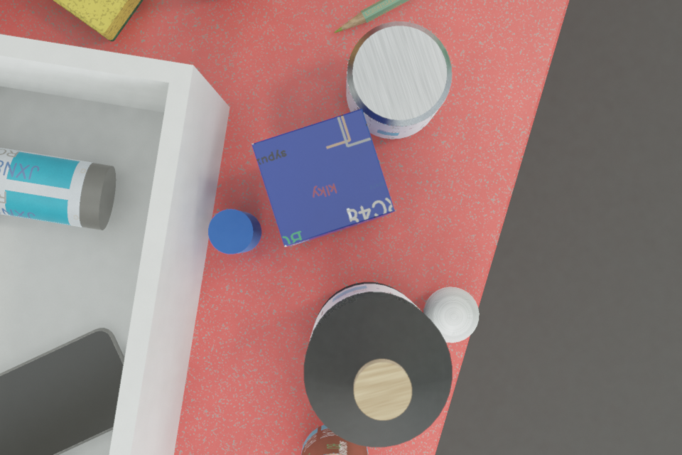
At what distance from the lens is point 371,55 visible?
78.3cm

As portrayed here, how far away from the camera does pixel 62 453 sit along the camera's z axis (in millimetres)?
881

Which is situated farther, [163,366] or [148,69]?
[163,366]

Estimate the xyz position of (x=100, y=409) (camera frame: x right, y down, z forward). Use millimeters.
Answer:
(-189, 143, 880)

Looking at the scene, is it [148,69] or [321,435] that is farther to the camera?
[321,435]

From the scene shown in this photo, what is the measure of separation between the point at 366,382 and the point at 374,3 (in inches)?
16.00

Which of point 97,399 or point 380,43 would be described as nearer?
point 380,43

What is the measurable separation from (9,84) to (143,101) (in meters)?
0.120

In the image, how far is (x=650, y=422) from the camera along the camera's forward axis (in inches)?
60.01

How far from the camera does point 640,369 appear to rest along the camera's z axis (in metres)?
1.525

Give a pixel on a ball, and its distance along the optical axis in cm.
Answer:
(452,313), 84.8 cm

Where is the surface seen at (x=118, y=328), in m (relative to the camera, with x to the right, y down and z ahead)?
(-0.177, 0.080, 0.888)

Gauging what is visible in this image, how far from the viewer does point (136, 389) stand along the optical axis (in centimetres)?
67.1

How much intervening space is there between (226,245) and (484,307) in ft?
2.554

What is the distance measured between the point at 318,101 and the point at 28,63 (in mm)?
266

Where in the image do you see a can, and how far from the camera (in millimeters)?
[398, 78], 783 millimeters

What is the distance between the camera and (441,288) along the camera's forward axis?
0.869m

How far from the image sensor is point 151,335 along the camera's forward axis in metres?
0.679

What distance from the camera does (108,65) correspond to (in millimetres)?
673
